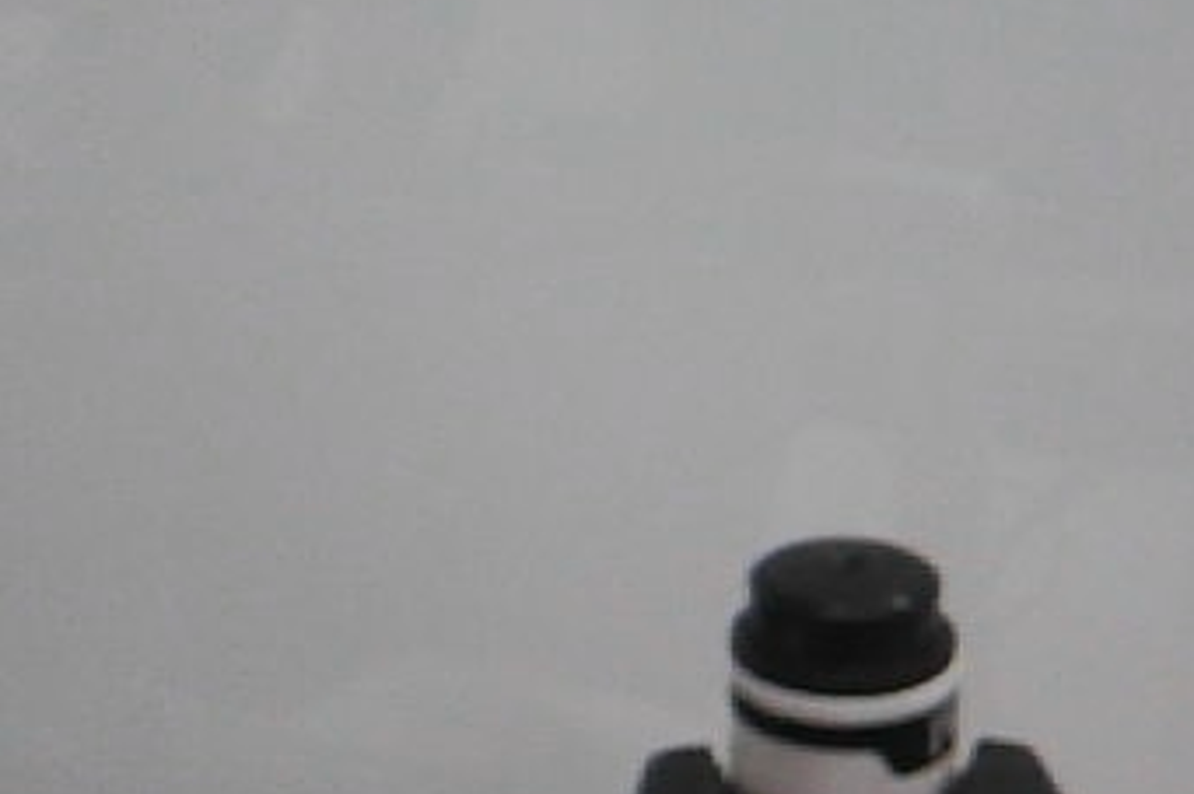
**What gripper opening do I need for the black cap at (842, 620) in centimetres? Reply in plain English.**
Roughly 1.3 centimetres.

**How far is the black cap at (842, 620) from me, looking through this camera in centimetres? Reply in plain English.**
I'd say 11.1 centimetres.

